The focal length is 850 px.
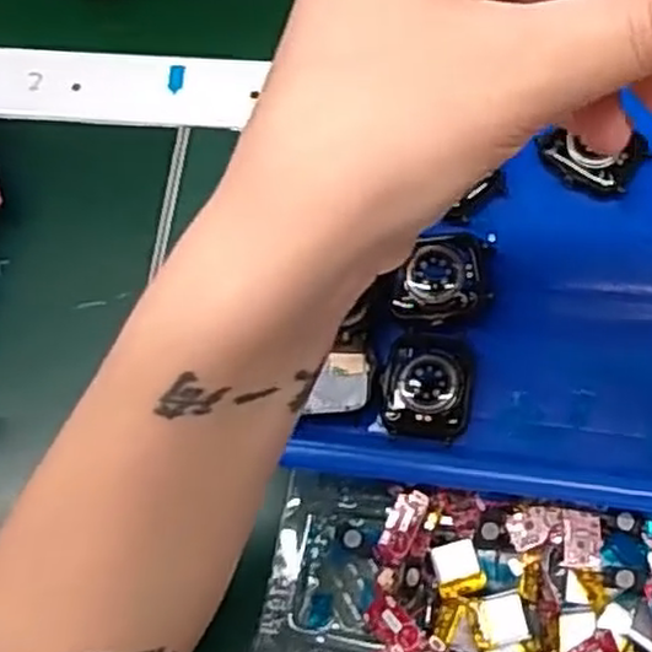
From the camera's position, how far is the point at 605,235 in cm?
36.1

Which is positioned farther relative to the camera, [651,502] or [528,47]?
[651,502]

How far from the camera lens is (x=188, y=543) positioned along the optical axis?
0.811 feet

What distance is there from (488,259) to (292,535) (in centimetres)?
13.9

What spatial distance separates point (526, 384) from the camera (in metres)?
0.345

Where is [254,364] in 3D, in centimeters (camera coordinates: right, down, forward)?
(-1.5, 0.9, 20.1)

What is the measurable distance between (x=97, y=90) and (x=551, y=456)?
0.975 feet

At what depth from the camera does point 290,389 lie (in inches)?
8.74

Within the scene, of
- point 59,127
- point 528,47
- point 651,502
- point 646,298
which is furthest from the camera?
point 59,127

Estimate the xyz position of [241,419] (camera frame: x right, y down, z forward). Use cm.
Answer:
(-1.9, 2.4, 21.7)

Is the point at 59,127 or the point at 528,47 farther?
the point at 59,127

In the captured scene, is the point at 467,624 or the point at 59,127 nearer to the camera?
the point at 467,624

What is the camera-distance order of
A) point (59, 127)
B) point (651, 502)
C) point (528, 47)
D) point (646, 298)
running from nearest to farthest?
point (528, 47), point (651, 502), point (646, 298), point (59, 127)

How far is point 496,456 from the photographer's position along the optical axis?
0.333 m

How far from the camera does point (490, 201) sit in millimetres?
370

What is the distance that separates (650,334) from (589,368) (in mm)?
30

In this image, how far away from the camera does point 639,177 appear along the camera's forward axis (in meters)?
0.361

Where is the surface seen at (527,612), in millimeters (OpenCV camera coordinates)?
(78, 110, 315)

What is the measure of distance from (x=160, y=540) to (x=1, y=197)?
24.1 centimetres

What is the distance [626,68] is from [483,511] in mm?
207

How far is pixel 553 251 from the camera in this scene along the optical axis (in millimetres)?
363

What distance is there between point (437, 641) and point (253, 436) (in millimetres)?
142

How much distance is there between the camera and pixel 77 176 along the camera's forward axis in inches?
17.90
